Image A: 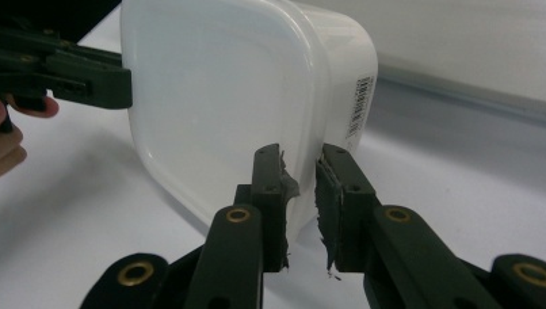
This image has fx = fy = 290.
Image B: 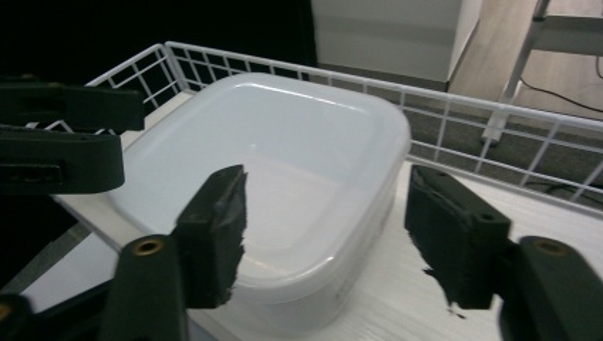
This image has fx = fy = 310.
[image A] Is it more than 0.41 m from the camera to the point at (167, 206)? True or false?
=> False
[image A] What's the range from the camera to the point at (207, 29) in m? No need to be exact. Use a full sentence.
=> The camera sees the point at (207, 29) at a depth of 0.12 m.
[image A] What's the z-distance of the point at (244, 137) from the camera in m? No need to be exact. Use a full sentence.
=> The distance between the lens and the point at (244, 137) is 0.12 m.
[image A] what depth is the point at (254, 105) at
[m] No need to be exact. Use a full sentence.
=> The camera is separated from the point at (254, 105) by 0.11 m.
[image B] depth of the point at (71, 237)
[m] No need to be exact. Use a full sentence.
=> In camera coordinates, the point at (71, 237) has a depth of 1.22 m.
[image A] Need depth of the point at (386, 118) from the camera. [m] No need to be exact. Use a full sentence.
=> The point at (386, 118) lies at roughly 0.19 m from the camera.
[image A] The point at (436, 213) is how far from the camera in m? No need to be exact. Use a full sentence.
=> The camera sees the point at (436, 213) at a depth of 0.16 m.
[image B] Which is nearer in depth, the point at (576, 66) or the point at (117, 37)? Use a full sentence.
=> Between the point at (576, 66) and the point at (117, 37), the lens is nearest to the point at (117, 37).
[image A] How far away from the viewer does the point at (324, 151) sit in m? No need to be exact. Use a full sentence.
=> Seen from the camera, the point at (324, 151) lies at a depth of 0.10 m.
